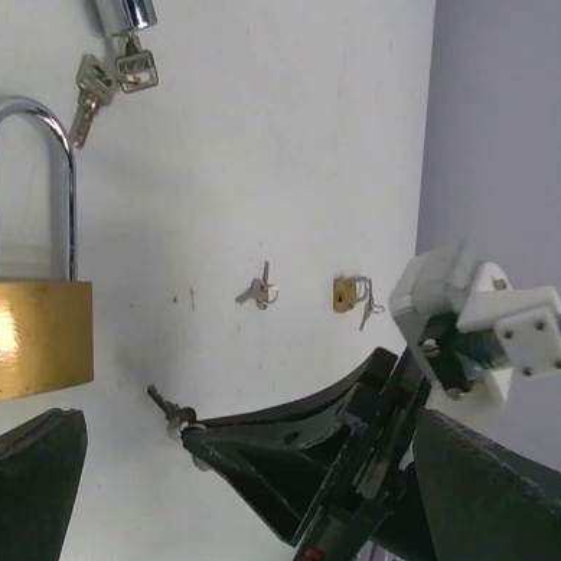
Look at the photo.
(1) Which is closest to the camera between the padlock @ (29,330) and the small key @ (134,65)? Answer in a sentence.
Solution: Between the padlock @ (29,330) and the small key @ (134,65), the lens is nearest to the padlock.
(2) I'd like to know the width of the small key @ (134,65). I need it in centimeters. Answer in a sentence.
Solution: The estimated width of the small key @ (134,65) is 1.8 cm.
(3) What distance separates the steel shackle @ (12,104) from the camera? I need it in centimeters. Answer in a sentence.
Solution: The distance between the camera and the steel shackle @ (12,104) comes out to 21.4 cm.
